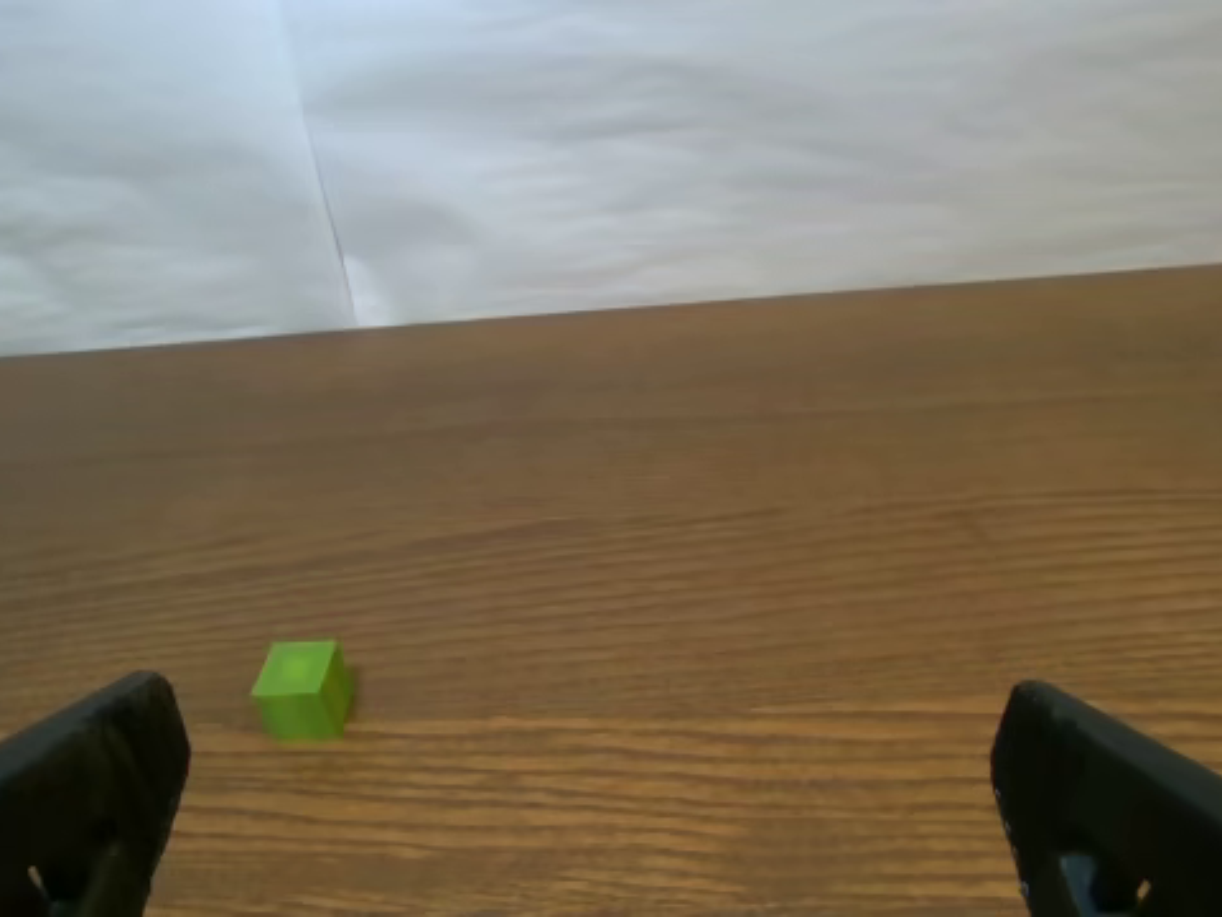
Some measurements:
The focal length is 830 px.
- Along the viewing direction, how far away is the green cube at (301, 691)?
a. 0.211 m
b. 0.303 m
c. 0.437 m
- b
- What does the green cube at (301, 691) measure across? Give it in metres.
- 0.036 m.
